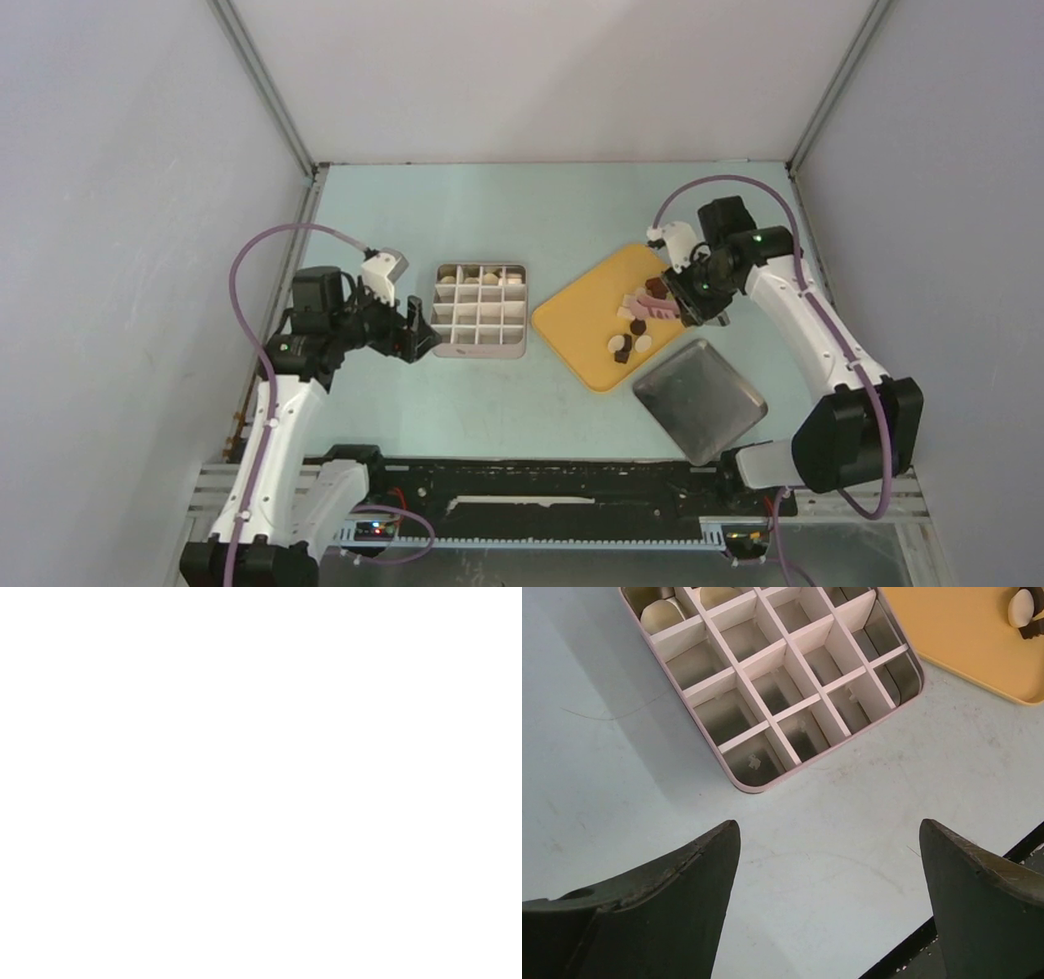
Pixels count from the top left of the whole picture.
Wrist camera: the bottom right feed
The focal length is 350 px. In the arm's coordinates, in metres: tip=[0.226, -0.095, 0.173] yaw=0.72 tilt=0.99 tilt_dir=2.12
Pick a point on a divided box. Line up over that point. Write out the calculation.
Divided box: pixel (837, 741)
Spot straight below the gripper: (785, 820)
Gap right in the picture ≈ 0.041 m
Gap up in the picture ≈ 0.066 m
Picture right, in the arm's axes = (cos(yaw), sin(yaw)) = (cos(0.72), sin(0.72)) = (0.752, 0.659)
Picture up, in the arm's axes = (-sin(yaw), cos(yaw)) = (-0.659, 0.752)
Move = gap right × picture right + gap up × picture up = 0.041 × (0.752, 0.659) + 0.066 × (-0.659, 0.752) = (-0.013, 0.077) m
Target = tip + move = (0.226, -0.095) + (-0.013, 0.077) = (0.213, -0.018) m
Length of the move = √((-0.013)² + 0.077²) = 0.078 m
Lined up before moving (within 0.02 m)? 0.078 ≥ 0.02, so no
